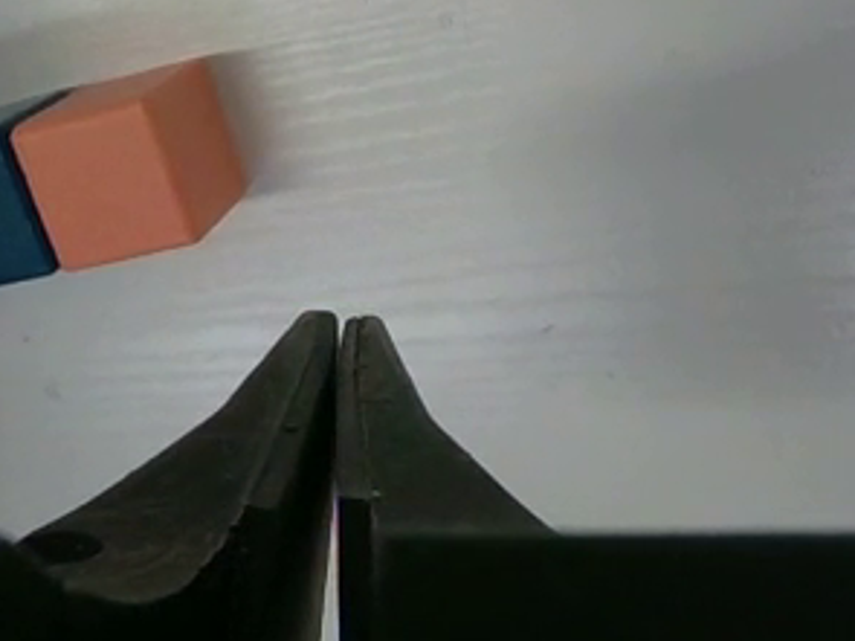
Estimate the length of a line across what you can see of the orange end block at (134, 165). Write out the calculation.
True size: about 4.2 cm
Edge pixels: (36, 203), (236, 127)
Apparent size = sqrt((236 - 36)^2 + (203 - 127)^2) = 214 px
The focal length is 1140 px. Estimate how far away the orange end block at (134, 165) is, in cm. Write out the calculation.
Distance = focal length * true size / apparent size = 1140 * 4.2 / 214 = 22.4 cm
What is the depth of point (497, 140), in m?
0.220
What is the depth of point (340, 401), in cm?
11.0
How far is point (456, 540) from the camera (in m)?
0.033
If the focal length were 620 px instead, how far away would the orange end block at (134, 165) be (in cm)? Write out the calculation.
Distance = focal length * true size / apparent size = 620 * 4.2 / 214 = 12.2 cm
